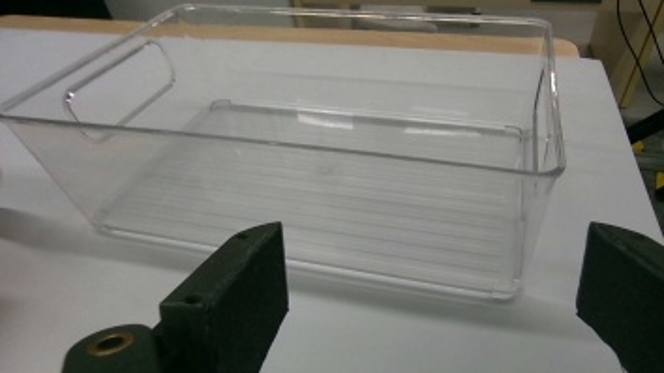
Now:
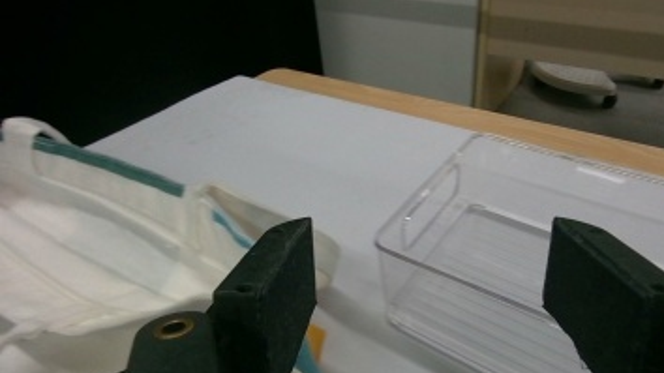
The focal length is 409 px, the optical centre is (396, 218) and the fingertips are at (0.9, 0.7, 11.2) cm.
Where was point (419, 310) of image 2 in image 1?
[145, 212]
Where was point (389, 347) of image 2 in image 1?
[95, 256]
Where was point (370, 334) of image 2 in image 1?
[70, 249]
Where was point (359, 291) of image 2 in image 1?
[61, 210]
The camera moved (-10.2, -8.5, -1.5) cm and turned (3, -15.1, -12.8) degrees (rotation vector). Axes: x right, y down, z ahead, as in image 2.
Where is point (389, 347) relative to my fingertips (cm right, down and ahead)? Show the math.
Match in image 1: (95, 256)
Lens distortion: small
With the camera's turn undone = (95, 256) rotated by (-3, 15.1, 12.8) degrees = (233, 223)
Disparity in x = 233 - 389 = -156 px
Pixels from centre = 233 - 396 = -163 px
Depth = (focal length * move right - pixels from centre * move ahead) / disparity = (409 * (-10.2) - (-163) * (-1.5)) / (-156) = (-4171.8 - 244.5) / (-156) = -4416.3 / (-156) = 28.3 cm
Right of the camera = (x - centre x) * depth / focal length = (389 - 396) * 28.3 / 409 = -0.5 cm
Down from the camera = (y - centre y) * depth / focal length = (347 - 218) * 28.3 / 409 = 8.9 cm
From the fingertips = (right, down, depth) - fingertips = (-0.5, 8.9, 28.3) - (0.9, 0.7, 11.2) = (-1.4, 8.2, 17.1) cm
Between the fingers? no
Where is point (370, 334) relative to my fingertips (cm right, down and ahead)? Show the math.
Match in image 1: (70, 249)
Lens distortion: small
With the camera's turn undone = (70, 249) rotated by (-3, 15.1, 12.8) degrees = (217, 213)
Disparity in x = 217 - 370 = -153 px
Pixels from centre = 217 - 396 = -179 px
Depth = (focal length * move right - pixels from centre * move ahead) / disparity = (409 * (-10.2) - (-179) * (-1.5)) / (-153) = (-4171.8 - 268.5) / (-153) = -4440.3 / (-153) = 29.0 cm
Right of the camera = (x - centre x) * depth / focal length = (370 - 396) * 29.0 / 409 = -1.8 cm
Down from the camera = (y - centre y) * depth / focal length = (334 - 218) * 29.0 / 409 = 8.2 cm
From the fingertips = (right, down, depth) - fingertips = (-1.8, 8.2, 29.0) - (0.9, 0.7, 11.2) = (-2.7, 7.5, 17.8) cm
Between the fingers? no
